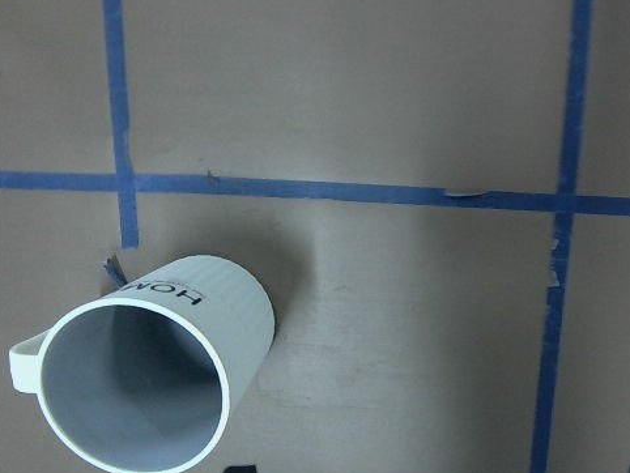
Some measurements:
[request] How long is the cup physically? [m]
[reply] It's about 0.118 m long.
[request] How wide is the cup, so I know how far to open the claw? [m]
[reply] 0.078 m wide.
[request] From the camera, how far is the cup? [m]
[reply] The cup sits about 0.336 m away.
